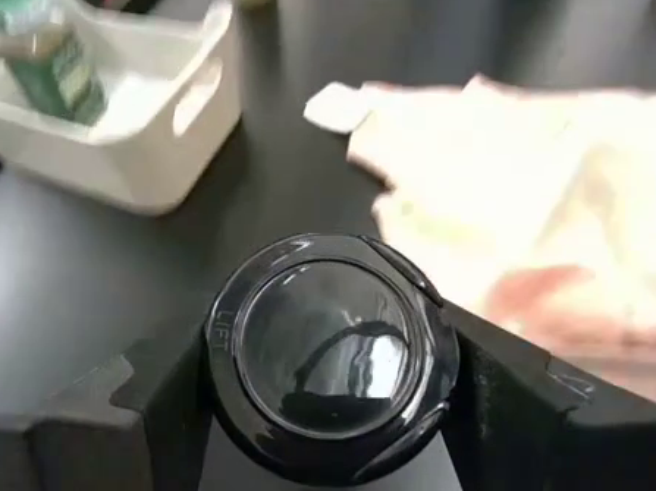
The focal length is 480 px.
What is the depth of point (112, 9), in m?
0.473
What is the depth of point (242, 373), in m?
0.080
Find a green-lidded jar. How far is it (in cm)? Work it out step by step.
Position in the image: (40, 50)
Opposite edges: (12, 72), (73, 32)
Apparent size = sqrt((73 - 12)^2 + (72 - 32)^2) = 73 px
True size: about 5.2 cm
Depth = focal length * true size / apparent size = 480 * 5.2 / 73 = 34.2 cm
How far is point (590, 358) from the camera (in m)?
0.200
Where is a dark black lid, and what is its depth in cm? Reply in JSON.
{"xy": [333, 349], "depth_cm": 8.0}
